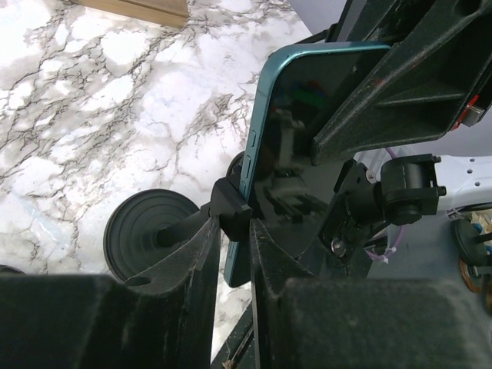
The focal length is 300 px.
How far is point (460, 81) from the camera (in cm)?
13.8
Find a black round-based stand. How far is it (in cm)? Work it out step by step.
Position in the image: (134, 249)
Edge pixels: (105, 258), (187, 198)
Apparent size = sqrt((187 - 105)^2 + (258 - 198)^2) = 102 px
Real size: about 10.4 cm
Distance from the camera = focal length * real size / apparent size = 300 * 10.4 / 102 = 30.6 cm
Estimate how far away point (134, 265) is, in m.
0.294
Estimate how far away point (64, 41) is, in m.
0.332
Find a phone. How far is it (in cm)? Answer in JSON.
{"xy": [306, 81], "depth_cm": 11.0}
